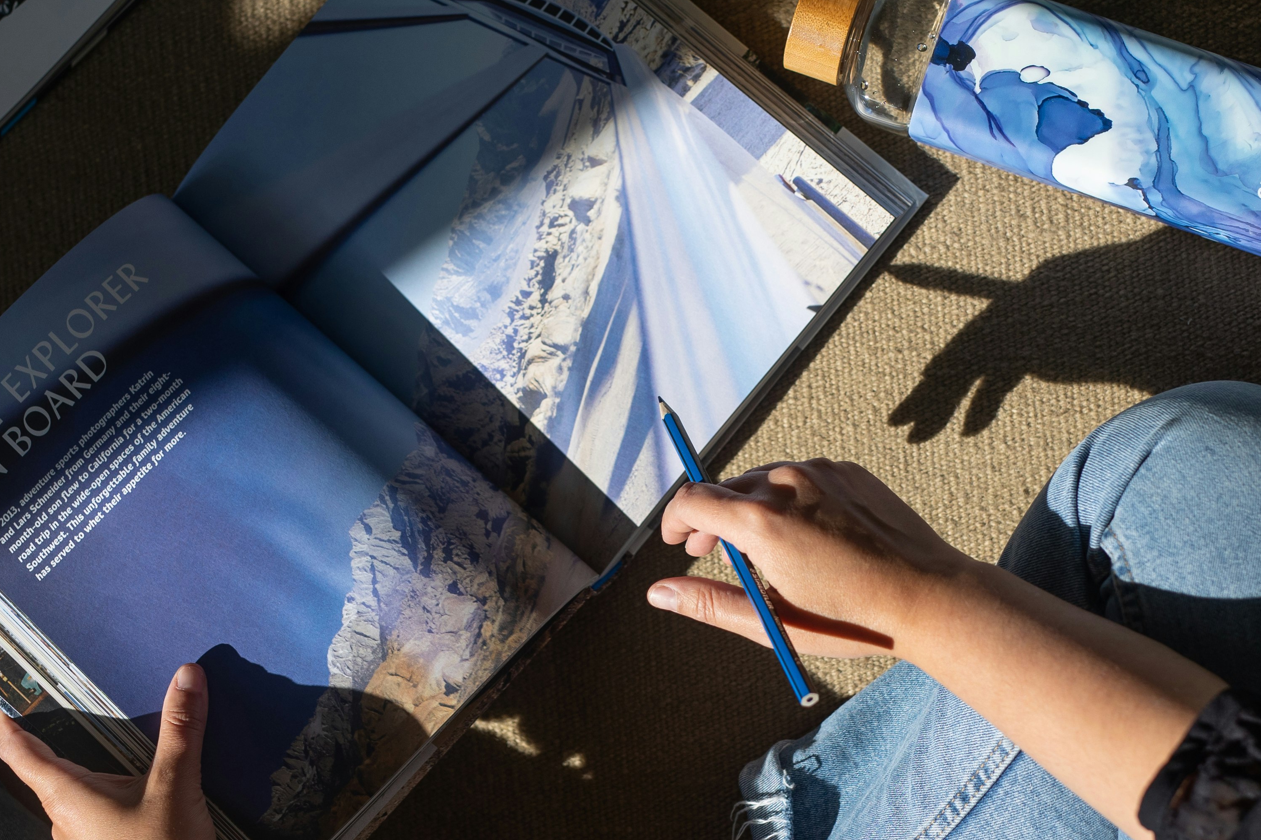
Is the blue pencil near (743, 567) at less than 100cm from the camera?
yes
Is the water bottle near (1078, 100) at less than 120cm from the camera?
yes
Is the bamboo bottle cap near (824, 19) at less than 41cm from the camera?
no
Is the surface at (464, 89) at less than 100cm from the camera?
yes
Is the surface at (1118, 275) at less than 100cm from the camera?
yes
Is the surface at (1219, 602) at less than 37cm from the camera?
no
